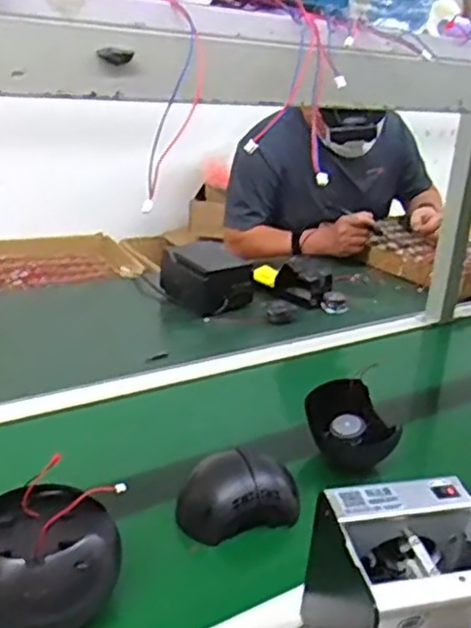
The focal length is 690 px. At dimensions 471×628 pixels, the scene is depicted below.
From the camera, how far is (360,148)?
1.612m

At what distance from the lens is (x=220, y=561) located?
717 mm

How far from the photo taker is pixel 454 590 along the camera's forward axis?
47.9cm

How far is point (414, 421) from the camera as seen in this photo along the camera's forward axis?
1234 millimetres

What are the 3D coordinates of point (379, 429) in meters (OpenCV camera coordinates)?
(0.170, 0.136, 0.808)

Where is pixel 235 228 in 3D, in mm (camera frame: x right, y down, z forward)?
(3, -210, 1700)

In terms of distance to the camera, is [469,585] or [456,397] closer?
[469,585]

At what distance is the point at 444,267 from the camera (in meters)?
1.315

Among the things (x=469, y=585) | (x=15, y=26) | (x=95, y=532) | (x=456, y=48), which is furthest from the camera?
(x=95, y=532)

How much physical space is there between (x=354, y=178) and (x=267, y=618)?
1.346 m

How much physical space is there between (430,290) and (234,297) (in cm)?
38.7

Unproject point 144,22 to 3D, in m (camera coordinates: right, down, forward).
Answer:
(-0.051, -0.165, 0.394)

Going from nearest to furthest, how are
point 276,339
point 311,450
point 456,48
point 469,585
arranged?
point 469,585 → point 456,48 → point 311,450 → point 276,339

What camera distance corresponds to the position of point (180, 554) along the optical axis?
2.359 ft

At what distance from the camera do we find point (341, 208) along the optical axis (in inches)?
67.64

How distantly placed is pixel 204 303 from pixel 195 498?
1.789 ft

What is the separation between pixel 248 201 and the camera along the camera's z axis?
1655 mm

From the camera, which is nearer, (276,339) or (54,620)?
(54,620)

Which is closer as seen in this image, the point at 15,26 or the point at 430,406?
the point at 15,26

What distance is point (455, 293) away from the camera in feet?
4.416

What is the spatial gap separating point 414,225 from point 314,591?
1134mm

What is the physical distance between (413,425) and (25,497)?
0.787 meters

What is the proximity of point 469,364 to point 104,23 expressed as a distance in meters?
1.131
